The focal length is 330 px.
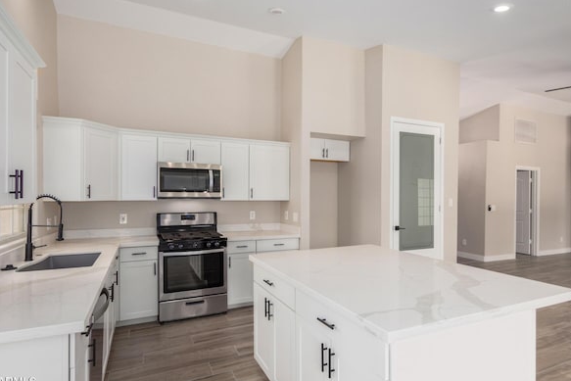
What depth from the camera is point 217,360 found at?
276 cm

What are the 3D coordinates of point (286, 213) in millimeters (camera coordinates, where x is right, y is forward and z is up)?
(12, 4554, -312)

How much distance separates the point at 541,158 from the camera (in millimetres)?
7667

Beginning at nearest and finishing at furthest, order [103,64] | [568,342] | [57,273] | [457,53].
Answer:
[57,273] < [568,342] < [103,64] < [457,53]

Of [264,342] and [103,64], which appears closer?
[264,342]

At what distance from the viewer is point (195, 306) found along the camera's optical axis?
364cm

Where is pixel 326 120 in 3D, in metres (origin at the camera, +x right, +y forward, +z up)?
(0.53, 4.32, 0.90)

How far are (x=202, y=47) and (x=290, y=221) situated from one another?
8.37 ft

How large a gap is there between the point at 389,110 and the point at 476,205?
4011 millimetres

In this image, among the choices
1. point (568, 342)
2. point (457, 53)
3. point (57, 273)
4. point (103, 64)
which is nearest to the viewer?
point (57, 273)

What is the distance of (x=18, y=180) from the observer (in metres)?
1.55

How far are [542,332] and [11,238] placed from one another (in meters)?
4.88

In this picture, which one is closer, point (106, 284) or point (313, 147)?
point (106, 284)

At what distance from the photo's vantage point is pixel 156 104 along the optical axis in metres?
4.07

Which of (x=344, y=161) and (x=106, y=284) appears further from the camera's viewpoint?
(x=344, y=161)

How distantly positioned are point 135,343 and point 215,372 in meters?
0.98

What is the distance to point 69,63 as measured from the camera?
12.0 feet

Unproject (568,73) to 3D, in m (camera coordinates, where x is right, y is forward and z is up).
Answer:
(4.51, 5.37, 1.86)

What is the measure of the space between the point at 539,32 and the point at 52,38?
17.9 feet

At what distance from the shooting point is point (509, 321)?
1.55m

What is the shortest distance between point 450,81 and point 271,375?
15.1 feet

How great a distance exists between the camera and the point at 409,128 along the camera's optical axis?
457 centimetres

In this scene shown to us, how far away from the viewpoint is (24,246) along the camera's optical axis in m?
2.56
